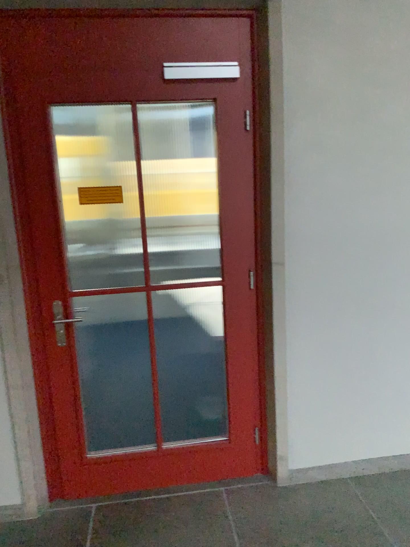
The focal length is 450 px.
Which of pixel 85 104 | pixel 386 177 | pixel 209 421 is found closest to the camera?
pixel 85 104

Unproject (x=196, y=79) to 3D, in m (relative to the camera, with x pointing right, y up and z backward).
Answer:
(-0.04, 0.88, -2.11)

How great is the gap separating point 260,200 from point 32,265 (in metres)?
1.13

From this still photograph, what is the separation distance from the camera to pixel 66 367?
2.25 meters

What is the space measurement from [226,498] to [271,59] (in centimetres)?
215

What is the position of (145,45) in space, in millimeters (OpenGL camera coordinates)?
(-268, 1012, -2064)

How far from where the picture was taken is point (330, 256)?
2283mm

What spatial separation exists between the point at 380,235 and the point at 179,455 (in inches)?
61.2

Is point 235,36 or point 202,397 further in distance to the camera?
point 202,397

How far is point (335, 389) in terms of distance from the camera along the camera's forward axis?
95.2 inches

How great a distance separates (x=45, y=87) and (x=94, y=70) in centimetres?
23

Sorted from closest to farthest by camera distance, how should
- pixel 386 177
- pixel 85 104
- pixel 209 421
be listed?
pixel 85 104 → pixel 386 177 → pixel 209 421

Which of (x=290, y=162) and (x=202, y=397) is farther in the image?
(x=202, y=397)

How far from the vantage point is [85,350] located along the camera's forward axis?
7.39ft

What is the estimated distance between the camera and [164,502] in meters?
2.33

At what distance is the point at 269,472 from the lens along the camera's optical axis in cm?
245

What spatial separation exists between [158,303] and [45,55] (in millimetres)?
1239

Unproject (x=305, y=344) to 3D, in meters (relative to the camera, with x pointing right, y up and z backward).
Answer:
(0.53, -0.40, -2.35)

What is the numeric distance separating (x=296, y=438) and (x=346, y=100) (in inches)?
68.5

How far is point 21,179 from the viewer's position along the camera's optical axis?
6.78 ft

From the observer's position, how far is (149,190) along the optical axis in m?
2.17

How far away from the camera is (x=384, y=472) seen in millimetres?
2469

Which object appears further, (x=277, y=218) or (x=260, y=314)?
(x=260, y=314)
